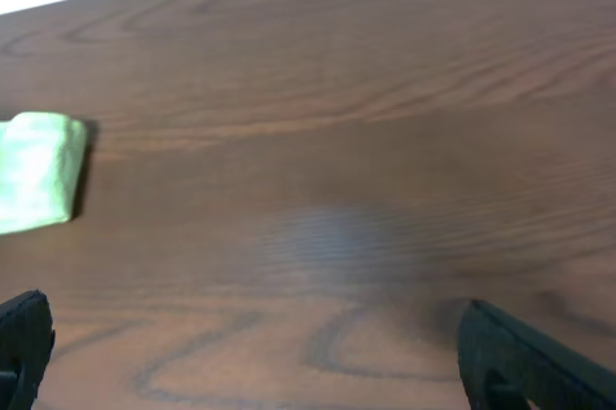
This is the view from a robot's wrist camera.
the fluffier yellow-green terry cloth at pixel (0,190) horizontal offset from tool tip: left: 24.9 centimeters
jaw tips to the fluffier yellow-green terry cloth forward along the gripper's pointing direction: 29.4 centimeters
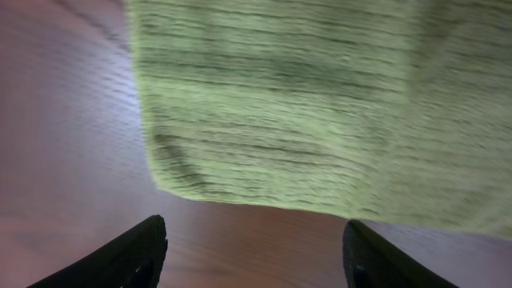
the green cloth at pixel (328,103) horizontal offset from tool tip: right: 4.5 centimeters
jaw tips to the green cloth forward along the gripper's pointing direction: 8.1 centimeters
